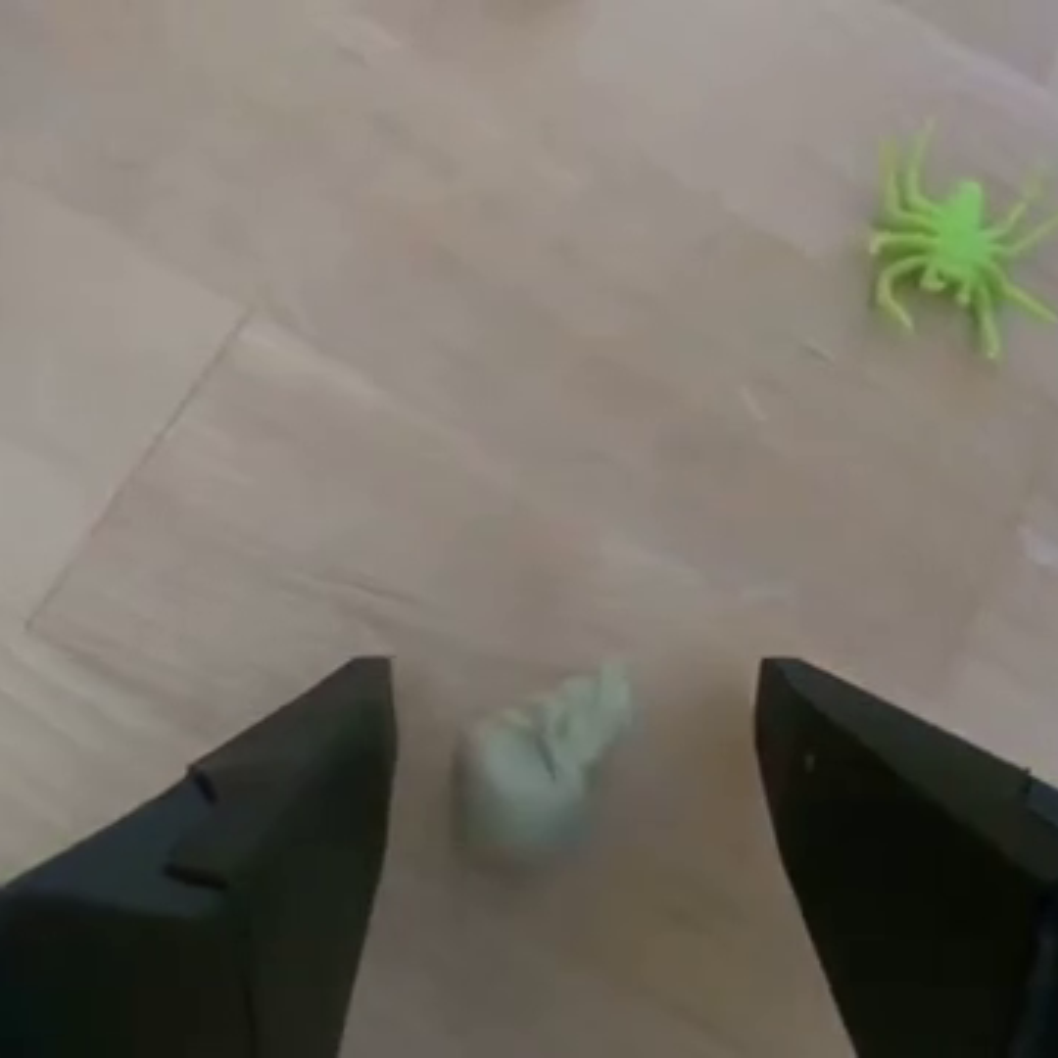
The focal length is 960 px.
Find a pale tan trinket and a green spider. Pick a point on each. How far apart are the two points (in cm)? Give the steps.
Pale tan trinket: pixel (542, 768), depth: about 11.3 cm
Green spider: pixel (959, 242), depth: about 13.5 cm
Gap in the image plane: about 9.2 cm
Depth gap = 13.5 - 11.3 = 2.2 cm
Straight-line distance = sqrt(gap in the image plane^2 + depth gap^2) = sqrt(9.2^2 + 2.2^2) = 9.5 cm
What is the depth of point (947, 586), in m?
0.123
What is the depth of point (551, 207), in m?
0.130
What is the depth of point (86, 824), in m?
0.106
